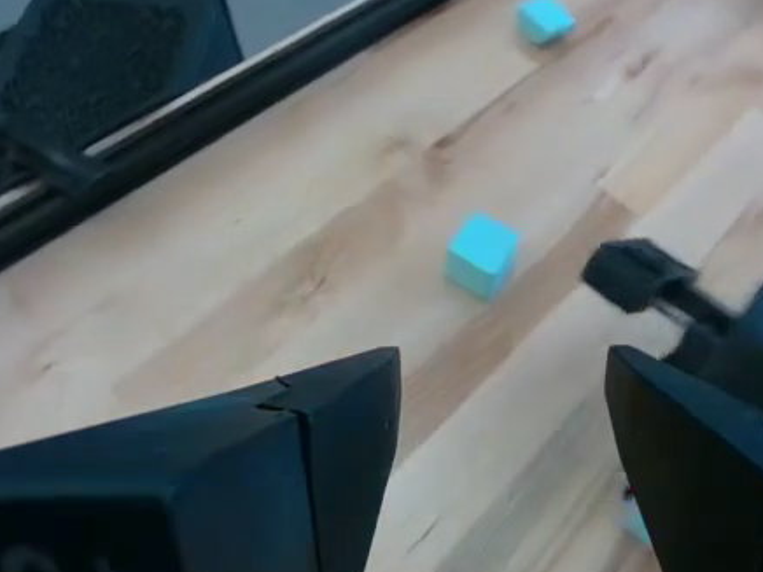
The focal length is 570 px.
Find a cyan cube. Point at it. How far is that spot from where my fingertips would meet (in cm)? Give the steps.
Where the fingertips would meet: pixel (504, 374), depth ≈ 11.0 cm
Cyan cube: pixel (482, 252), depth ≈ 29.8 cm
Ahead = object depth − fingertip depth = 29.8 − 11.0 = 18.8 cm
Right of the fingertips ≈ 0.6 cm
Down from the fingertips ≈ -3.1 cm
Straight-line distance = √(ahead² + right² + down²) = √(18.8² + 0.6² + (-3.1)²) = 19.1 cm
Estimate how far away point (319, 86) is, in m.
0.382
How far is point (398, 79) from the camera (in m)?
0.392
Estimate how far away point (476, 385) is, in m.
0.294
